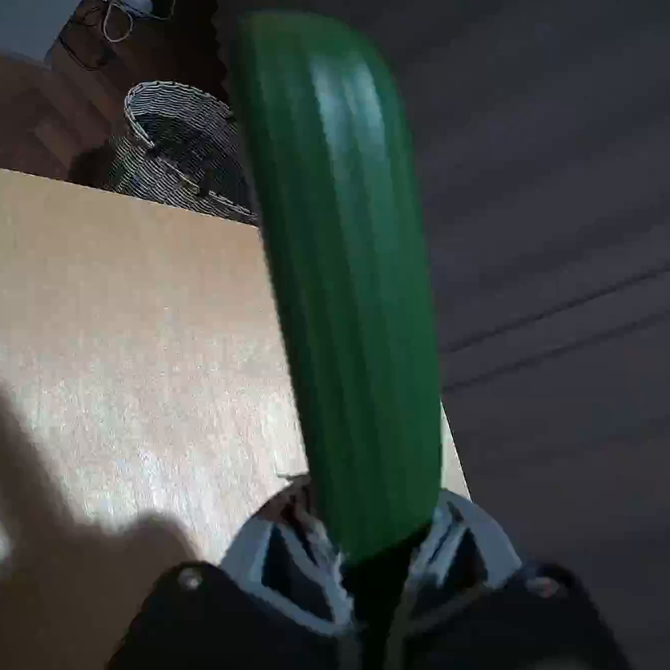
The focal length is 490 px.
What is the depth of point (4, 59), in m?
0.949
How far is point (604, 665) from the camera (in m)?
0.061
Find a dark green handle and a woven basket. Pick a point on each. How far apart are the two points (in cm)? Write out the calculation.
Dark green handle: at (320, 111), depth ~ 6.7 cm
Woven basket: at (150, 156), depth ~ 87.6 cm
Offset in the image plane ~ 53.0 cm
Depth offset = 87.6 - 6.7 = 80.9 cm
Straight-line distance = sqrt(offset in the image plane**2 + depth offset**2) = sqrt(53.0**2 + 80.9**2) = 96.7 cm
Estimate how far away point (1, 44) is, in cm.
91.9
